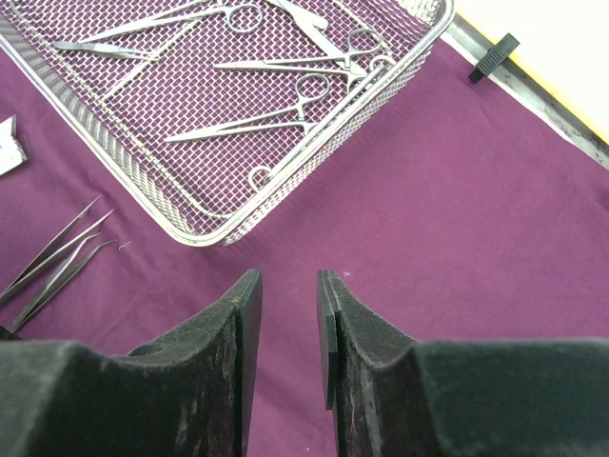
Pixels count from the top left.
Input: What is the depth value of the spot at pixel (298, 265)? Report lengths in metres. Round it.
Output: ~0.29m
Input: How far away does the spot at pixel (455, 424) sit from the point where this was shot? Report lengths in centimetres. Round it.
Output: ~3cm
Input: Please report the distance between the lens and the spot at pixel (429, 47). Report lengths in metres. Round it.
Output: ~0.26m
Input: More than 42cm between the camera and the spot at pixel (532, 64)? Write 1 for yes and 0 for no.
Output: 0
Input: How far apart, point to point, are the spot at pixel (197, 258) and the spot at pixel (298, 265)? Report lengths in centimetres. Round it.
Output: ~8cm
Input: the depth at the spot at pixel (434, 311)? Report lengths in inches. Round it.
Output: ~11in
